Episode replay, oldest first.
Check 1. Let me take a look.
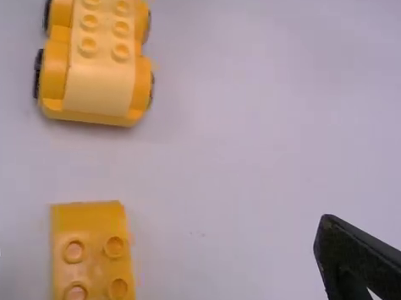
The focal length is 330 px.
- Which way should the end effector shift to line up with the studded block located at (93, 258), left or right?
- left
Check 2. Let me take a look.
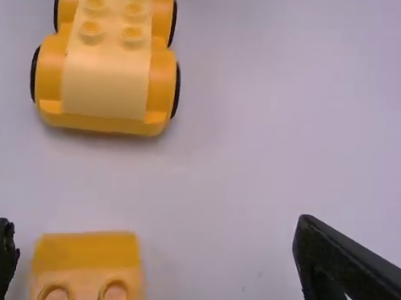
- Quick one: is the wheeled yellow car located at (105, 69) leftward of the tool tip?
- yes
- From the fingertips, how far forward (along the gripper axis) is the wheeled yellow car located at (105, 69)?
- 48 mm
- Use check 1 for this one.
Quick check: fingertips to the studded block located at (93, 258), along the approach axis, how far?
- 24 mm
